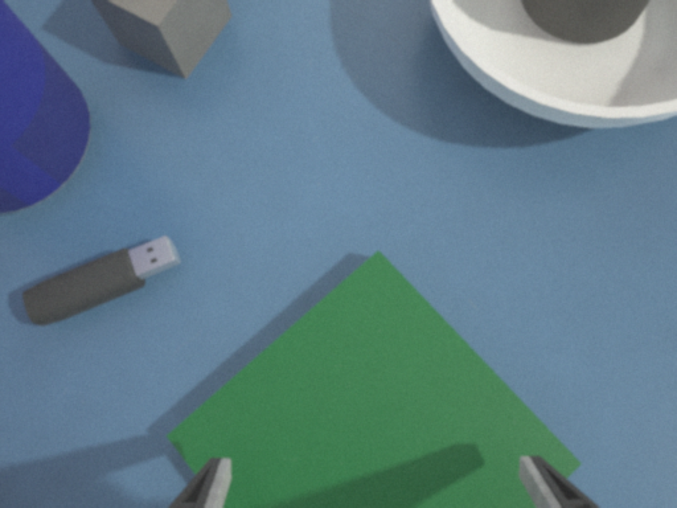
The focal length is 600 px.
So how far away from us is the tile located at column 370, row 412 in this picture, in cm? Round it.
16 cm

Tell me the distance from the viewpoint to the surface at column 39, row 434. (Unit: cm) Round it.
17 cm

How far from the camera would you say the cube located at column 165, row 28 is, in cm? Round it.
18 cm

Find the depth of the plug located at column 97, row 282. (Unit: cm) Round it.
17 cm

